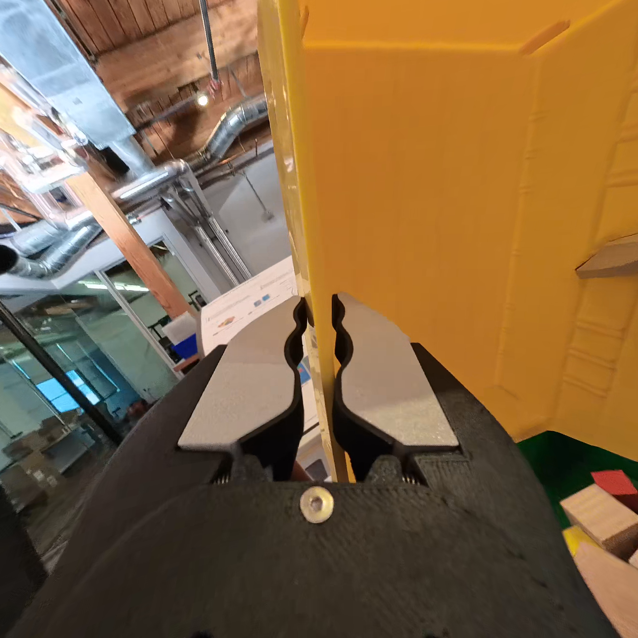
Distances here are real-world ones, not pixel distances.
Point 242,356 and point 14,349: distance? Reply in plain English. Approximately 6.41 metres.
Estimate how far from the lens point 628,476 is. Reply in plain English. It's about 0.29 metres away.
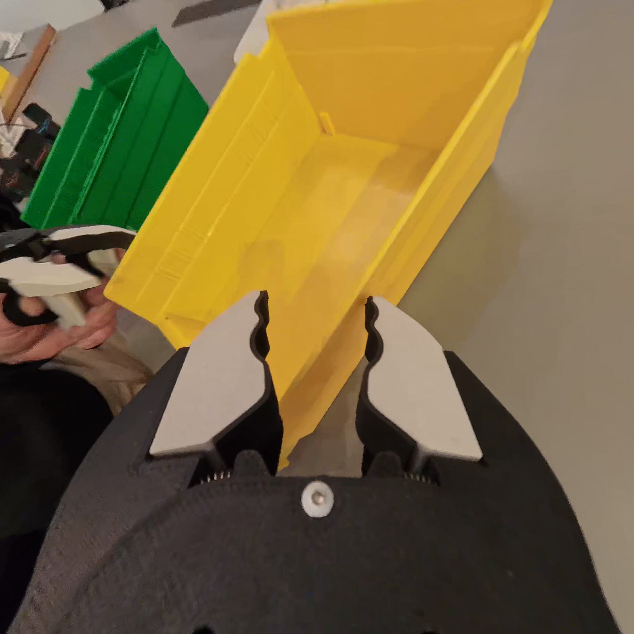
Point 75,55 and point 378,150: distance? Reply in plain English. Approximately 1.48 metres.
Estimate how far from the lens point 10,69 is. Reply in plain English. It's about 1.47 metres away.
